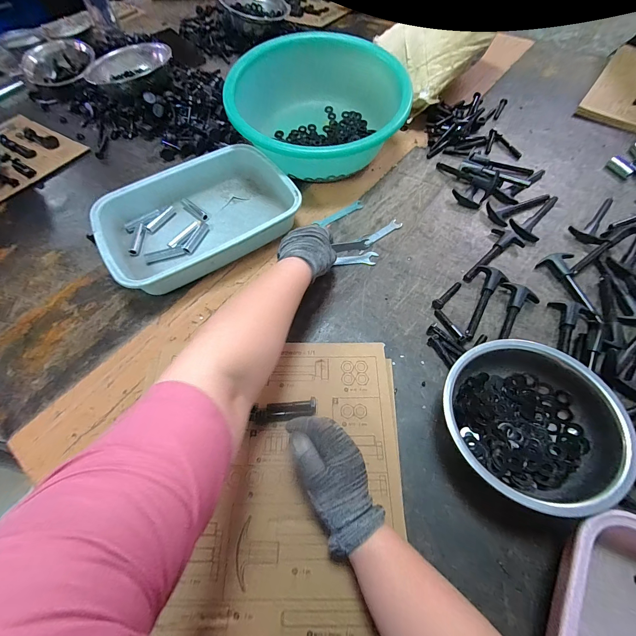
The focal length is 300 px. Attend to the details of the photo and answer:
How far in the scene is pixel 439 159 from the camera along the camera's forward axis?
0.641m

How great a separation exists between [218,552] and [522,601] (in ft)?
0.997

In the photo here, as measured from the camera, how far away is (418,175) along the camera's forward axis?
0.617m

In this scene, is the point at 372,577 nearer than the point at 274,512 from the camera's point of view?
Yes

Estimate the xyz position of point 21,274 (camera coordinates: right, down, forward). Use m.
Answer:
(-0.531, -0.078, 0.538)

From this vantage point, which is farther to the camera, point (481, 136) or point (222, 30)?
point (222, 30)

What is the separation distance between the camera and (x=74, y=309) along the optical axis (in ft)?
1.605

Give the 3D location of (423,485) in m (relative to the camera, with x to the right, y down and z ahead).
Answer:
(0.121, 0.192, 0.346)

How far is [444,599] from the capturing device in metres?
0.230

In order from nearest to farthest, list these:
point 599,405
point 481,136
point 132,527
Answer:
point 132,527, point 599,405, point 481,136

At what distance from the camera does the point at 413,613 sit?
0.744 ft

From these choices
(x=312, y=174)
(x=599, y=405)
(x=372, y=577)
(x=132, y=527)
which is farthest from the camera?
(x=312, y=174)

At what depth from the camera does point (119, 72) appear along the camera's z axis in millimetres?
789

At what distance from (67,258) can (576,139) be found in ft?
3.547

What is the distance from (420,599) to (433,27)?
904mm

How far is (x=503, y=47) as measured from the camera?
3.036 ft

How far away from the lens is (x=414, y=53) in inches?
25.21

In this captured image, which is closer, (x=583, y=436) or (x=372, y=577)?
(x=372, y=577)

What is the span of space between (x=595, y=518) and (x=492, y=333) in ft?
0.750

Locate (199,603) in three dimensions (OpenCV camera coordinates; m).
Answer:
(-0.115, 0.278, 0.293)

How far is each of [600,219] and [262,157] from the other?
2.072 feet

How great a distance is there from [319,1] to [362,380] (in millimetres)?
1576

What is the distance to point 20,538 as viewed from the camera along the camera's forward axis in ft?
0.454
